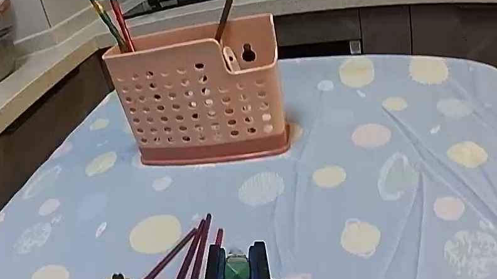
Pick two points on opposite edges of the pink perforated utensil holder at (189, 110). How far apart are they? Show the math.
Real size ≈ 15.8 cm
Edge pixels: (186, 27), (206, 162)
Apparent size = √((206 − 186)² + (162 − 27)²) = 136 px
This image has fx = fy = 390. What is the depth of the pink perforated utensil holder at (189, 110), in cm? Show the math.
Depth = focal length × real size ÷ apparent size = 390 × 15.8 ÷ 136 = 45.3 cm
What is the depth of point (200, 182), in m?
0.424
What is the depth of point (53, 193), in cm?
46.9
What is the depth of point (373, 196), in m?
0.350
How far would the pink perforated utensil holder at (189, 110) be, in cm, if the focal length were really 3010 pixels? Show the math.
Depth = focal length × real size ÷ apparent size = 3010 × 15.8 ÷ 136 = 349.7 cm
